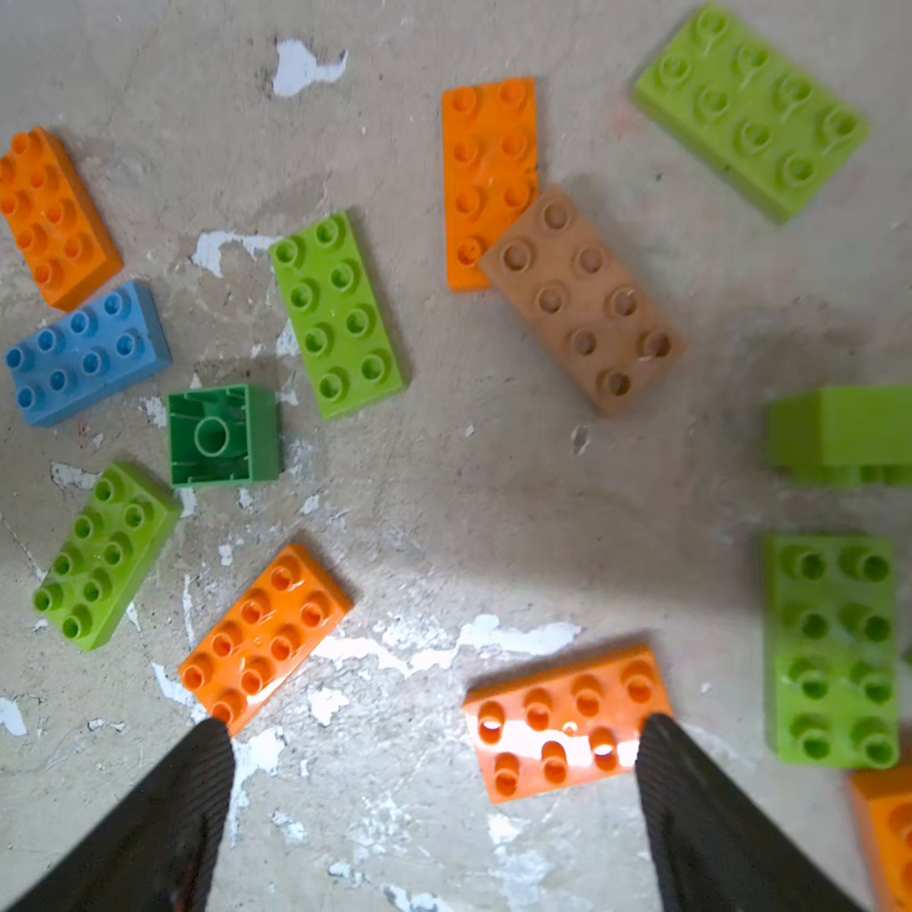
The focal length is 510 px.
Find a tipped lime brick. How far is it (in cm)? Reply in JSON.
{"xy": [864, 429], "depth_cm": 13.2}
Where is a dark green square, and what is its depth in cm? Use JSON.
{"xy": [220, 433], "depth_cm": 18.6}
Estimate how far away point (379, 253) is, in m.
0.19
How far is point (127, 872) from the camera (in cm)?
6.5
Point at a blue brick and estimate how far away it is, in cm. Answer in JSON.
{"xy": [90, 356], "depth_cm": 19.6}
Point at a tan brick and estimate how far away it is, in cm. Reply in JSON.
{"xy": [579, 299], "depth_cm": 15.9}
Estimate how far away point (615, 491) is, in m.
0.17
